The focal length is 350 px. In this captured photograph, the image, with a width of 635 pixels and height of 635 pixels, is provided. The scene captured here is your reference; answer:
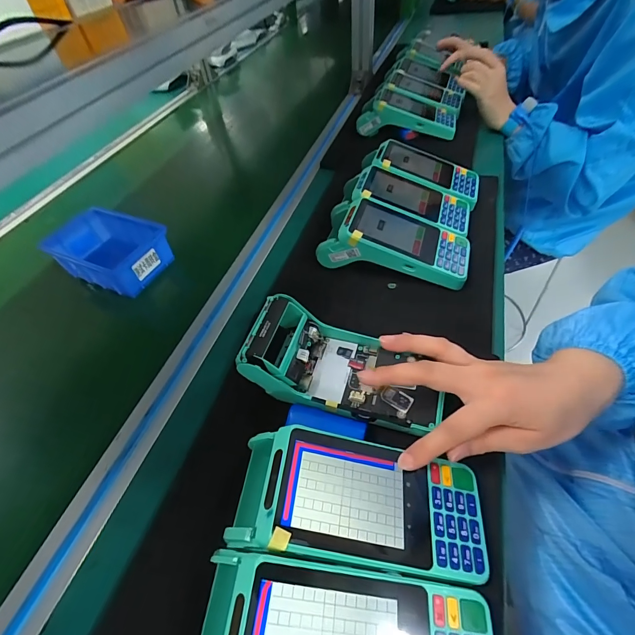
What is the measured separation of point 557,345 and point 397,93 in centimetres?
50.7

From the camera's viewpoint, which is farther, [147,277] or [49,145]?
[49,145]

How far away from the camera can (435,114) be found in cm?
57.8

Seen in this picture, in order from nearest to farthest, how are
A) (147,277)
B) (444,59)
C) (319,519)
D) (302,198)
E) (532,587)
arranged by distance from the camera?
(319,519), (532,587), (147,277), (302,198), (444,59)

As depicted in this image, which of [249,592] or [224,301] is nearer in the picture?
[249,592]

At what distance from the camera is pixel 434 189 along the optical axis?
45.7 cm

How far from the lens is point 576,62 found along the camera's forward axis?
20.61 inches

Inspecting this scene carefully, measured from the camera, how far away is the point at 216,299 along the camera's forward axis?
425 mm

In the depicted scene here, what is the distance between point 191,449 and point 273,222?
1.093 feet

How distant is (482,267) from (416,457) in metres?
0.253

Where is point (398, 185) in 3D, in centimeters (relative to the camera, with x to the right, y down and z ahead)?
(10.4, -16.8, 44.5)

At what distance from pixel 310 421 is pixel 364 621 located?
13.1 cm

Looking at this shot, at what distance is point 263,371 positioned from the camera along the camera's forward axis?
0.278 metres

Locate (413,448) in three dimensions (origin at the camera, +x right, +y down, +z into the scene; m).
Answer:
(0.067, 0.092, 0.245)

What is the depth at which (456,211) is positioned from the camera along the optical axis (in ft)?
1.428

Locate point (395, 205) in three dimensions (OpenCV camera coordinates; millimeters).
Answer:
(94, -136, 422)

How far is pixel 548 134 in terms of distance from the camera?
1.786 feet

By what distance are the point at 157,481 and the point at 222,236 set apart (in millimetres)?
551

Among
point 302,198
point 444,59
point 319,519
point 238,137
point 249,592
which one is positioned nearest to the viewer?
point 249,592

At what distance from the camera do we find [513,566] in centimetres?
36.4

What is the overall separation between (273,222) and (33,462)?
0.679 m

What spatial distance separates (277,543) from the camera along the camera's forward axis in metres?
0.202

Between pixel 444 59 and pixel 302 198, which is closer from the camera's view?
pixel 302 198
